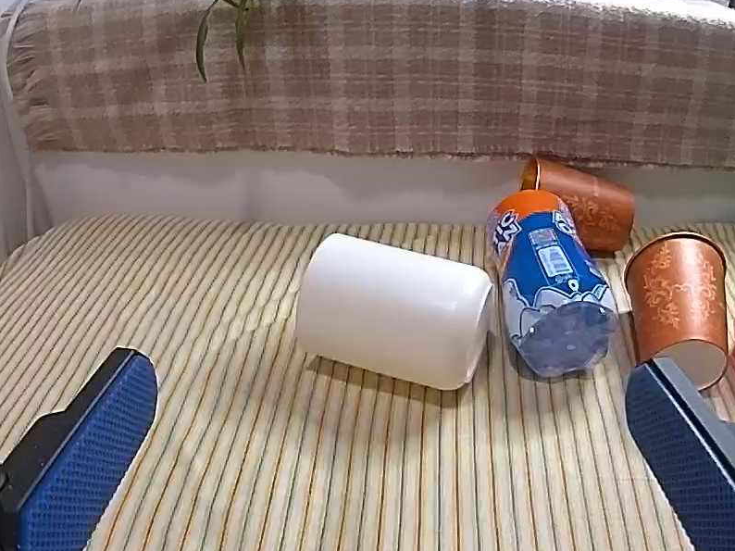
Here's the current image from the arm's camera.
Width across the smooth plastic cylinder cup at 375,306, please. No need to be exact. 7 cm.
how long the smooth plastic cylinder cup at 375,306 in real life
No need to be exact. 10 cm.
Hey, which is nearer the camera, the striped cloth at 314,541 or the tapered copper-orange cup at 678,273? The striped cloth.
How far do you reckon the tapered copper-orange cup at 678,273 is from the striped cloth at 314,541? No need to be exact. 25 cm.
